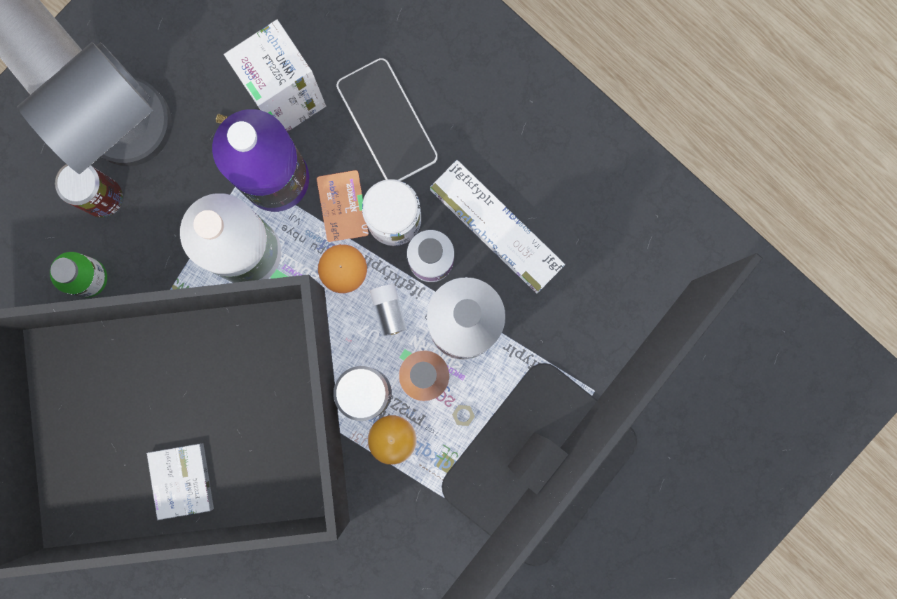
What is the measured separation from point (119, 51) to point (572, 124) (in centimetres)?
59.6

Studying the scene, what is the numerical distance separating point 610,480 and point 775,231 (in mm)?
1062

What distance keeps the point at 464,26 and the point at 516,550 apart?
2.528 feet

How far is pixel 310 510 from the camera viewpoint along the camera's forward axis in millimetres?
1808

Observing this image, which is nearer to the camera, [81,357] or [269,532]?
[269,532]

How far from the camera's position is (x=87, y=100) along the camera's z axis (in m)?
1.301

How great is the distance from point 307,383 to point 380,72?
412mm

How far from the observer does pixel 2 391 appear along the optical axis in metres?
1.707

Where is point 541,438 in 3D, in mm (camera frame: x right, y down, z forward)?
(108, 161, 1656)

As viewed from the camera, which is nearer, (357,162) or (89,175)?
(89,175)

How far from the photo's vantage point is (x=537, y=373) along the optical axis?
181.3 centimetres

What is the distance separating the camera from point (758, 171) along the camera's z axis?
271.9cm

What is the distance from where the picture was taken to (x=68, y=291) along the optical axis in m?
1.743

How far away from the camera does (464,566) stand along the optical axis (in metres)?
1.809

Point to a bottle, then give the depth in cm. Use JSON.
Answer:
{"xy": [261, 160], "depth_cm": 156.8}

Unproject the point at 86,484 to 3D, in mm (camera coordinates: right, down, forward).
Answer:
(-461, 235, 1808)

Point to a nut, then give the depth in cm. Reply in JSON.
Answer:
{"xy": [469, 420], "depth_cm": 180.5}

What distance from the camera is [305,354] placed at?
1820 millimetres
